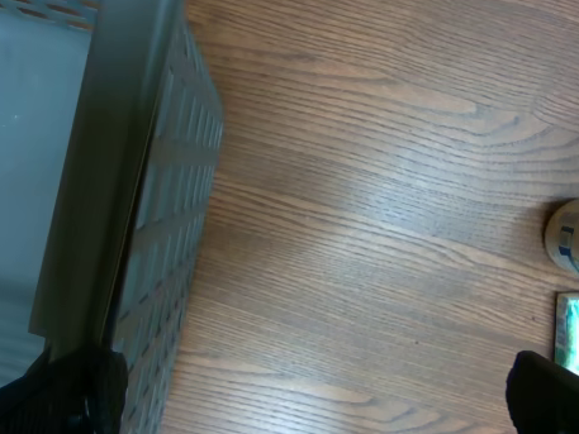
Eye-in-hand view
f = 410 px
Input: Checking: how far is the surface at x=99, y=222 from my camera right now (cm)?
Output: 10.2 centimeters
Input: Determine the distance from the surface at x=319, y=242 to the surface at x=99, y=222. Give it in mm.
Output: 283 millimeters
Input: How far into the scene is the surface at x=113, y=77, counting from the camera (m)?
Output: 0.100 meters
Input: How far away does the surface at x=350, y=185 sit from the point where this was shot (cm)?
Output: 36.7 centimeters
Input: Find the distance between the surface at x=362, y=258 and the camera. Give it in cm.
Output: 37.2 centimeters
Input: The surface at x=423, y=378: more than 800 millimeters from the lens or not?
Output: no
